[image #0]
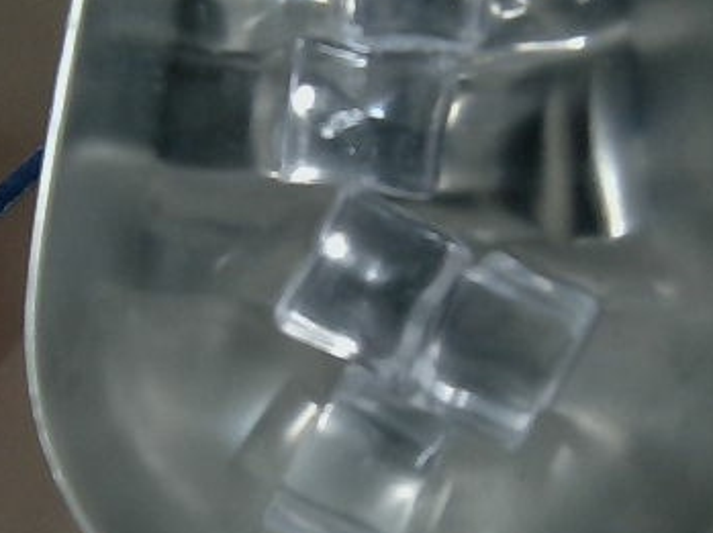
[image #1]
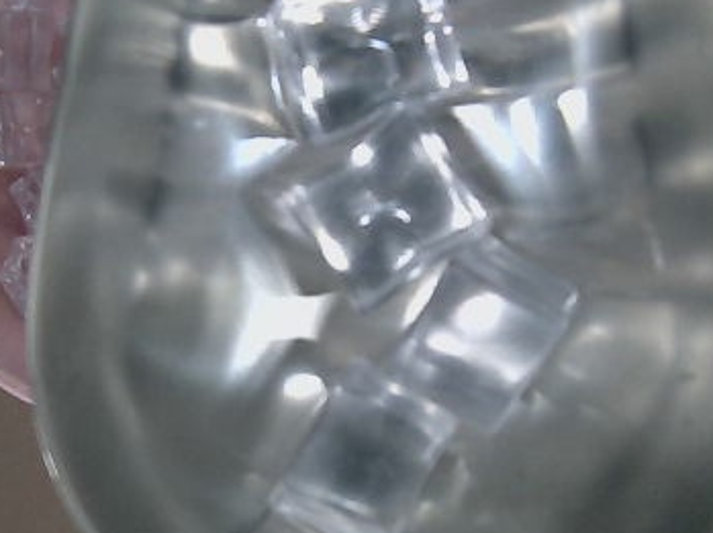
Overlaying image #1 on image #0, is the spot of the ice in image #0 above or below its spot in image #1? above
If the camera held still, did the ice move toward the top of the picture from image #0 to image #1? no
